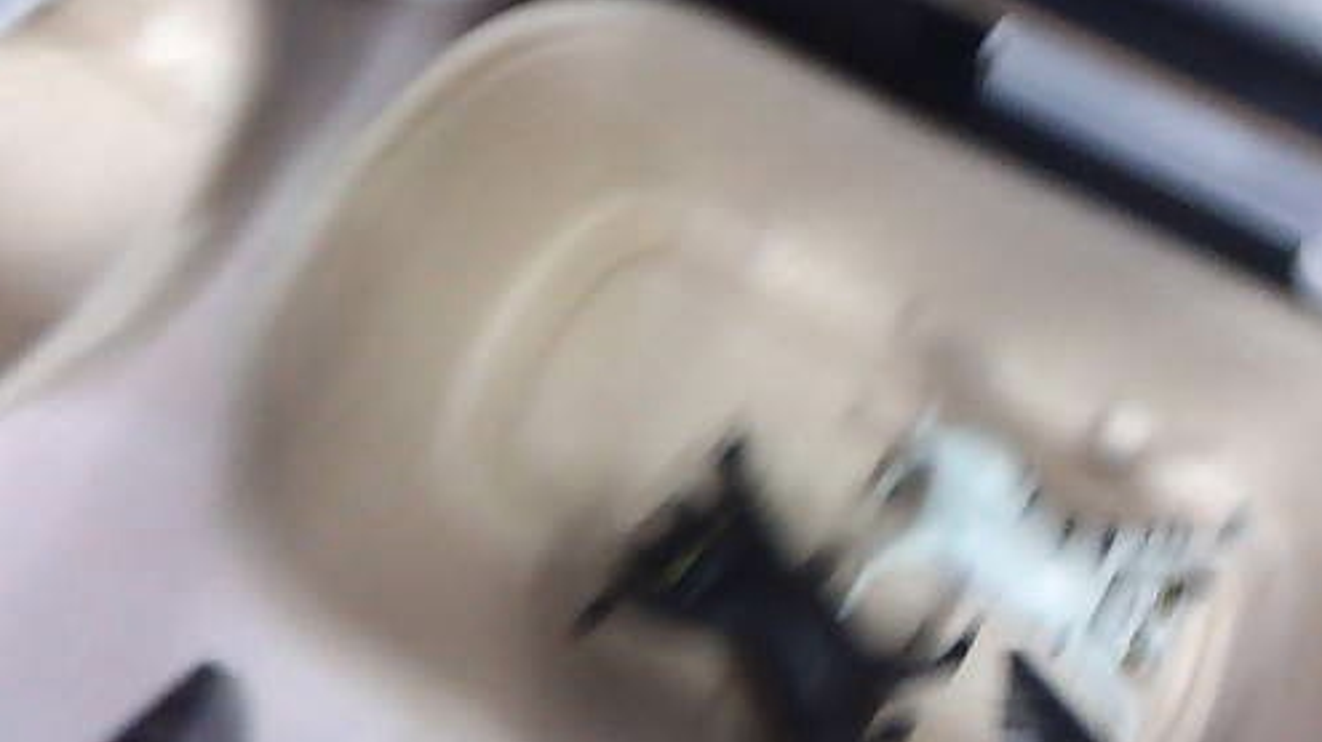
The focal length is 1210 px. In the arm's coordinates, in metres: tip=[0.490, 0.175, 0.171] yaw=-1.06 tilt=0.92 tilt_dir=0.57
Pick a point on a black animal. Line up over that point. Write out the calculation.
Black animal: pixel (714, 569)
Going straight down, the gripper lands at: (740, 674)
Offset right in the picture ≈ -0.005 m
Offset up in the picture ≈ 0.016 m
Picture right, in the arm's axes = (cos(yaw), sin(yaw)) = (cos(-1.06), sin(-1.06)) = (0.489, -0.872)
Picture up, in the arm's axes = (-sin(yaw), cos(yaw)) = (0.872, 0.489)
Move = offset right × picture right + offset up × picture up = -0.005 × (0.489, -0.872) + 0.016 × (0.872, 0.489) = (0.012, 0.012) m
New position = tip + move = (0.490, 0.175) + (0.012, 0.012) = (0.502, 0.187) m
Distance to move = √(0.012² + 0.012²) = 0.017 m
Lined up before moving (within 0.02 m)? 0.017 < 0.02, so yes
